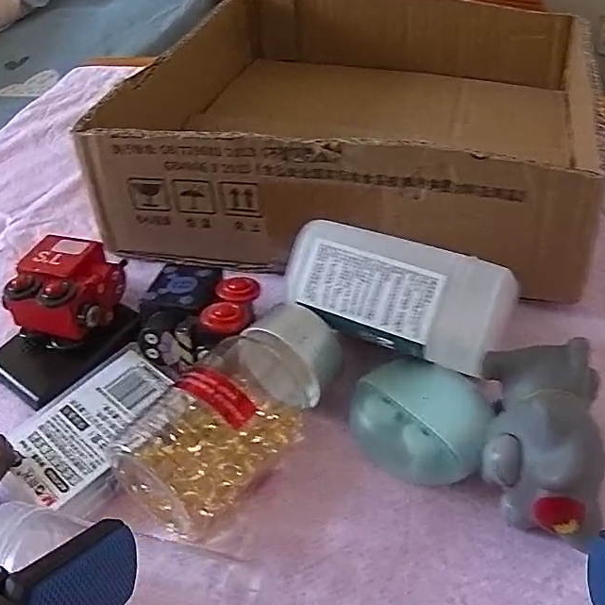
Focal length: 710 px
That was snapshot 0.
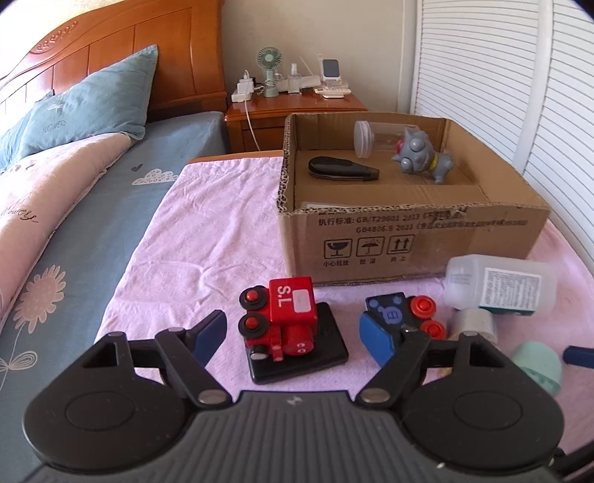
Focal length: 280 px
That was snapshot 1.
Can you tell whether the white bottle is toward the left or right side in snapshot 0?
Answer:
right
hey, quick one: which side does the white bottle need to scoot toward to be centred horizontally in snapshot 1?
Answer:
left
